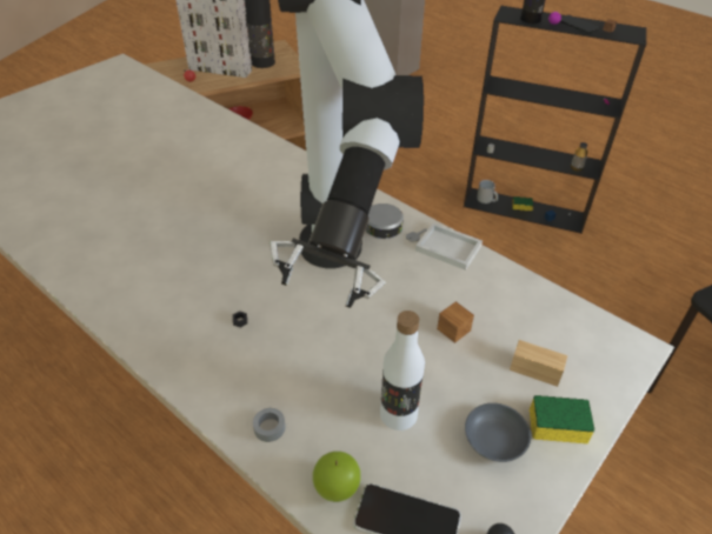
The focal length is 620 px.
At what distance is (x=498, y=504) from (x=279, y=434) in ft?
1.113

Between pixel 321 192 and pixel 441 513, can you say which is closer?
pixel 441 513

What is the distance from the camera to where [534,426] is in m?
0.959

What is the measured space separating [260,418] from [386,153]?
0.461 metres

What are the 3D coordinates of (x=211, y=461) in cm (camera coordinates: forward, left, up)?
(192.4, 44.0, -59.2)

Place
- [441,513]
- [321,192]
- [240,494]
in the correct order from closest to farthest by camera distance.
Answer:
1. [441,513]
2. [321,192]
3. [240,494]

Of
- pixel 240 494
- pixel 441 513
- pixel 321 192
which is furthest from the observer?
pixel 240 494

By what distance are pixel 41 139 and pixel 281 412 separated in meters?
1.022

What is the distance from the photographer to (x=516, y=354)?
103.4cm

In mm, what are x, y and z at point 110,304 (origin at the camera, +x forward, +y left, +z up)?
(1167, 454, -68)

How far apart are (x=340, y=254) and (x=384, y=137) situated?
16.2 centimetres

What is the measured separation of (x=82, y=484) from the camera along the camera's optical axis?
1872 mm

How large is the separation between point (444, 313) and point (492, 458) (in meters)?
0.267

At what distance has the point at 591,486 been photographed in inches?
73.58

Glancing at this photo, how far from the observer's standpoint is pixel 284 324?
1.136m

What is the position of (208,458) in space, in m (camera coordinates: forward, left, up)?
(1.932, 0.449, -0.584)

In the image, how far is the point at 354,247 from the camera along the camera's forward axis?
779 mm

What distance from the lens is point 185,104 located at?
1.693 metres

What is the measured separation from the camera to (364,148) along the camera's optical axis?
79.8 centimetres

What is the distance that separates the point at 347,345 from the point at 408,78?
49.0 centimetres

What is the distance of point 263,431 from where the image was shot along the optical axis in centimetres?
95.8
